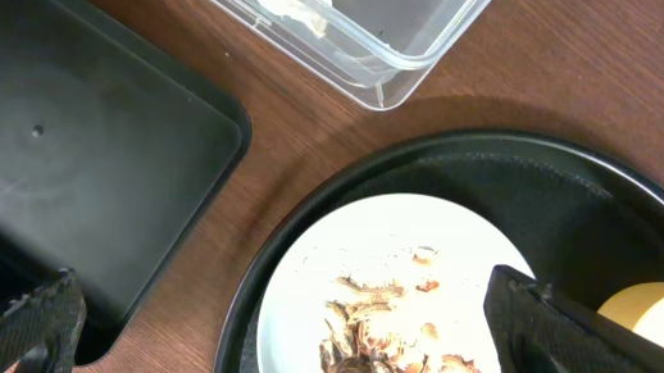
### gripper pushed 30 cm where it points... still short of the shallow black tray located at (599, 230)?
nope

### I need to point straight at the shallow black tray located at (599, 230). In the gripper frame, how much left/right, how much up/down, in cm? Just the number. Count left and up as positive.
-22.0, -11.0

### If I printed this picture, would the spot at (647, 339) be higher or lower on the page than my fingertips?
lower

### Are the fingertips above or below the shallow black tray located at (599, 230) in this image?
below

